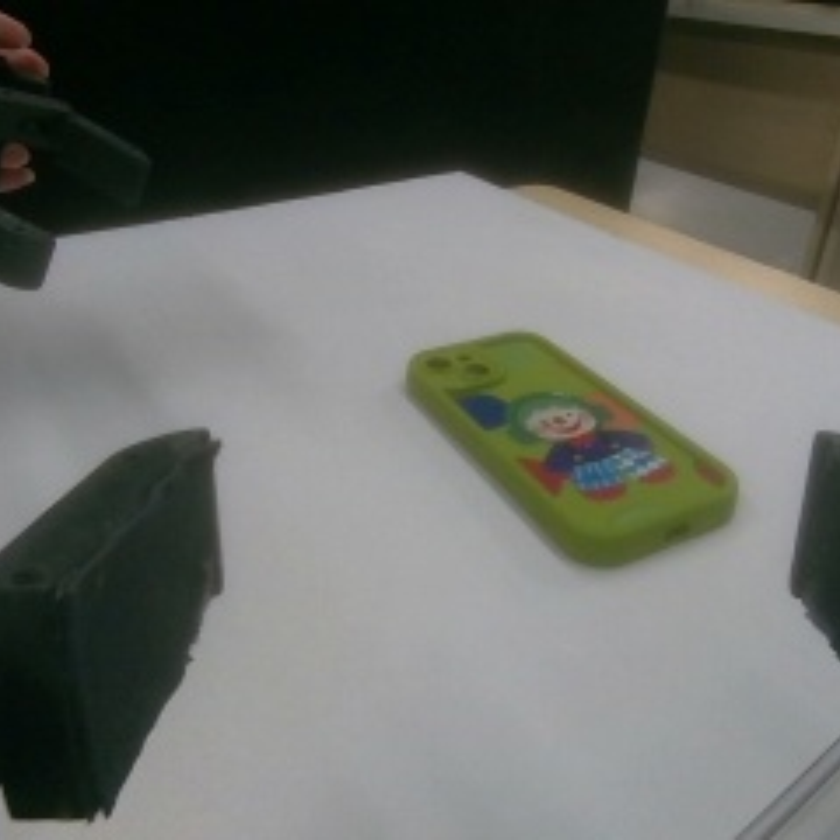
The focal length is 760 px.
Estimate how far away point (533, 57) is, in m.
1.260
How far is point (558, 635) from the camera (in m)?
0.237
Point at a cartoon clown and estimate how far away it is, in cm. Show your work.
Location: (596, 456)
Edges: (516, 436), (671, 462)
Size in the image = √((671 − 516)² + (462 − 436)²) = 157 px
Physical size ≈ 6.1 cm
Depth = focal length × physical size ÷ size in the image = 760 × 6.1 ÷ 157 = 29.5 cm
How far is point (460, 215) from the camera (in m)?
0.578
